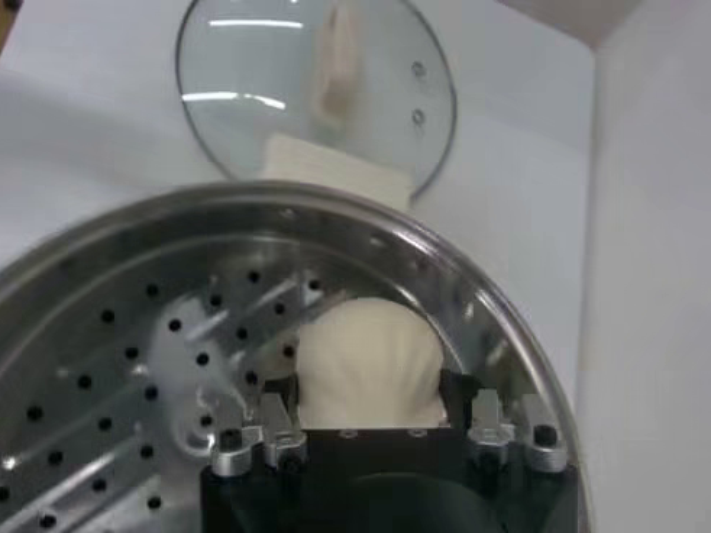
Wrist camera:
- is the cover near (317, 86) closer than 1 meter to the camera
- yes
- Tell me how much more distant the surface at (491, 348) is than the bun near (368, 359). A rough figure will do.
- ~0.04 meters
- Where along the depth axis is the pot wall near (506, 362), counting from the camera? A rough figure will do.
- ~0.25 meters
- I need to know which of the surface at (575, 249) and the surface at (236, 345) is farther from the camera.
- the surface at (575, 249)
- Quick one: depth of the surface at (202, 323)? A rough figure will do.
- ~0.26 meters
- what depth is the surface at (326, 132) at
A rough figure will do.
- ~0.47 meters
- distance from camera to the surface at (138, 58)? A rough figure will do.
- ~0.43 meters
